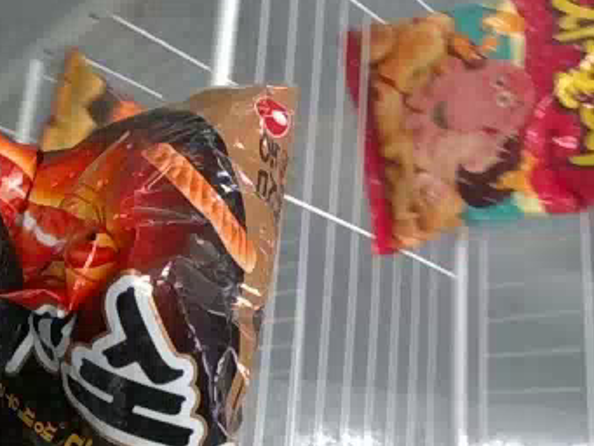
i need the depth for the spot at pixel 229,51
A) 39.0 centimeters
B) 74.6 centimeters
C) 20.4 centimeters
A
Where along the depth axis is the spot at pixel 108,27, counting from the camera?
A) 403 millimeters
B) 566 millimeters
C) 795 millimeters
B
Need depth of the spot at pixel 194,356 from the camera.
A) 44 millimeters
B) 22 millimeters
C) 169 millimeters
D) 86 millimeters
C
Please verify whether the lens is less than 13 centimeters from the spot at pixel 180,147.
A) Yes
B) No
B
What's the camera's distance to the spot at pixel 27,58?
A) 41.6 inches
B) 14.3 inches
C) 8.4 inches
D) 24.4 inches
D
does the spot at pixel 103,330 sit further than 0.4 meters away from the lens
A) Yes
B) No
B
